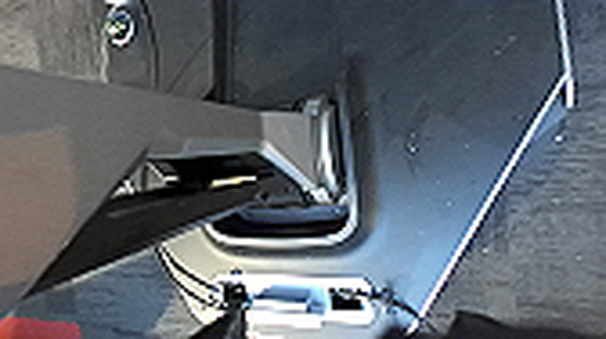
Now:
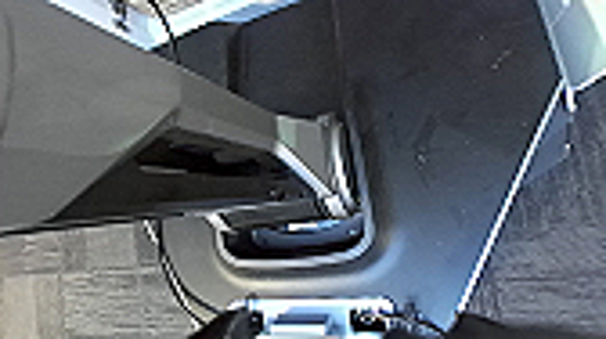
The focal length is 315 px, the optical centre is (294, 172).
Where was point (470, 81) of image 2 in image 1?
[470, 67]
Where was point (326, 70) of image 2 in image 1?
[320, 40]
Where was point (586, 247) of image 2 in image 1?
[560, 226]
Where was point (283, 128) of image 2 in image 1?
[269, 125]
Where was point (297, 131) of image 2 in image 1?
[284, 127]
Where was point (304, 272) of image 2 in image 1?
[289, 251]
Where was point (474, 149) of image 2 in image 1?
[465, 141]
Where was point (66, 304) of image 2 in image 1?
hidden
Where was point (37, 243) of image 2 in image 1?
hidden
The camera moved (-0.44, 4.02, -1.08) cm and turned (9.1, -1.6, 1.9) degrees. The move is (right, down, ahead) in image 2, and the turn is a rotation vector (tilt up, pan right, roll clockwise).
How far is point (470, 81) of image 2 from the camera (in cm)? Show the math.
In image 1: (470, 67)
Lens distortion: small
Without the rotation = (470, 67) rotated by (-9.1, 1.6, -1.9) degrees = (472, 113)
Disparity in y = 113 - 81 = 32 px
Pixels from centre = 113 - 172 = -59 px
Depth = (focal length * move down - pixels from centre * move ahead) / disparity = (315 * 4.02 - (-59) * (-1.08)) / 32 = (1266.3 - 63.72) / 32 = 1202.58 / 32 = 37.6 cm
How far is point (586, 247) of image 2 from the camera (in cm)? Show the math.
In image 1: (560, 226)
Lens distortion: small
Without the rotation = (560, 226) rotated by (-9.1, 1.6, -1.9) degrees = (589, 272)
Disparity in y = 272 - 247 = 25 px
Pixels from centre = 272 - 172 = 100 px
Depth = (focal length * move down - pixels from centre * move ahead) / disparity = (315 * 4.02 - 100 * (-1.08)) / 25 = (1266.3 - (-108)) / 25 = 1374.3 / 25 = 55.0 cm
